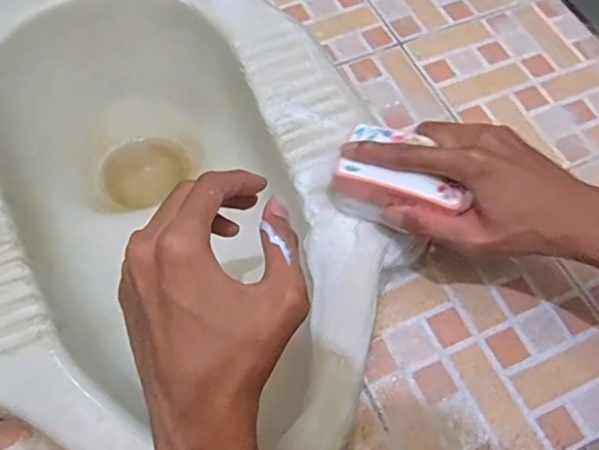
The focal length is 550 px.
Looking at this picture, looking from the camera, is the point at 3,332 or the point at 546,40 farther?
the point at 546,40

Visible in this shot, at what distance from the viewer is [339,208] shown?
429 millimetres

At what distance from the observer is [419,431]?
0.401 m

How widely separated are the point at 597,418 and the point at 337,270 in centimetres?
22.5

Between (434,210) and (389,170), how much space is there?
0.042m

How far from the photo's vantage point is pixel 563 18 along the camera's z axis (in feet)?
2.037

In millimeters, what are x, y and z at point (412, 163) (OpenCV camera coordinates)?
(77, -42, 380)

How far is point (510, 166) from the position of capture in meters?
0.366

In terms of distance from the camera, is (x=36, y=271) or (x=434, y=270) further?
(x=434, y=270)

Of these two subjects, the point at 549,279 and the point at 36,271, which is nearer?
the point at 36,271

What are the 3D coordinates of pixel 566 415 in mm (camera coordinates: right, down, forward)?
(199, 143, 414)

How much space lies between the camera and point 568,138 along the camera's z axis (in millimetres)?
543

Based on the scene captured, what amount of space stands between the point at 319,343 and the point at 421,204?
0.120 meters

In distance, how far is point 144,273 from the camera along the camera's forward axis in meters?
0.261

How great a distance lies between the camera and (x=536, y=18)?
24.55 inches

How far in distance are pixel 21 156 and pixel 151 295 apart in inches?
11.95

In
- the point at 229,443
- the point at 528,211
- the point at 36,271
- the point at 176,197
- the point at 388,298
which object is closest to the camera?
the point at 229,443

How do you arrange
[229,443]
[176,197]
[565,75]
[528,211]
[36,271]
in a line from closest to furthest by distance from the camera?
1. [229,443]
2. [176,197]
3. [528,211]
4. [36,271]
5. [565,75]

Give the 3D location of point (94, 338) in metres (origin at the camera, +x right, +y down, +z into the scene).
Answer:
(-0.157, 0.087, 0.407)

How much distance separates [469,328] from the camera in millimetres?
442

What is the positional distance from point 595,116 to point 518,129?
81 millimetres

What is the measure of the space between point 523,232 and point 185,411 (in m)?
0.243

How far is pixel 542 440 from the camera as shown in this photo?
402 mm
